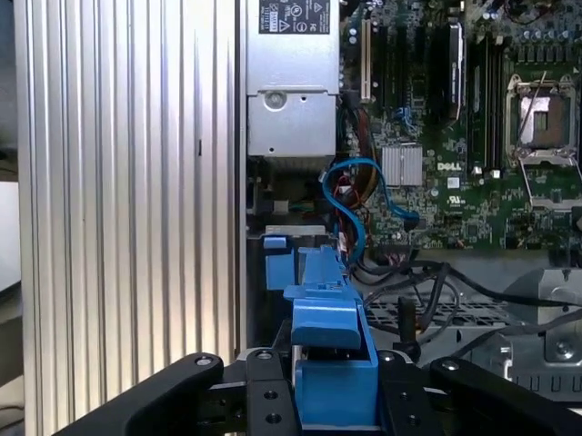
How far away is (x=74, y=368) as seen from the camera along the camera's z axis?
1.410 ft

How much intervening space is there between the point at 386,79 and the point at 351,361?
0.36m

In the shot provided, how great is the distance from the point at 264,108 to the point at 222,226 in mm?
199

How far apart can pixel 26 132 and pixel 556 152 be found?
23.81 inches

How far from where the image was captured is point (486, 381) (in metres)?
0.10

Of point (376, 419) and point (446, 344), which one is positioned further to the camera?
point (446, 344)

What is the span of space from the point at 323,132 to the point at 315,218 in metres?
0.12

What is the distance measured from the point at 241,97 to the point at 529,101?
1.091ft

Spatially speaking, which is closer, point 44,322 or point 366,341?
point 366,341

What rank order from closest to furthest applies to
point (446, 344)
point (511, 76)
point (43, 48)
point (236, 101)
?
point (236, 101) < point (446, 344) < point (511, 76) < point (43, 48)

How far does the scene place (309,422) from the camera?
0.338 ft

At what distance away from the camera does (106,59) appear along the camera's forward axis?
418 mm

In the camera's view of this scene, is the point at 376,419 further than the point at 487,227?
No

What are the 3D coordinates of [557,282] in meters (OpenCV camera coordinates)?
(0.240, 0.053, 0.320)

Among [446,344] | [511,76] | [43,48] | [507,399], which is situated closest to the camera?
[507,399]

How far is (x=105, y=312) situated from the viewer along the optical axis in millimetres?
427

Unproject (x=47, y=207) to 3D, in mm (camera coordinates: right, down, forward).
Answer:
(-289, -18, 424)

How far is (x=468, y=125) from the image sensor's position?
1.285ft

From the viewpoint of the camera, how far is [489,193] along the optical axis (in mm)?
399

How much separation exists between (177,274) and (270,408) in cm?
36.2

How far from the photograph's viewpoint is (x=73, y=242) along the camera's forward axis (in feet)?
1.39

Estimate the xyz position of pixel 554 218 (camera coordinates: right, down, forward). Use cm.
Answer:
(29.6, -0.5, 39.9)

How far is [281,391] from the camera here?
0.308 ft
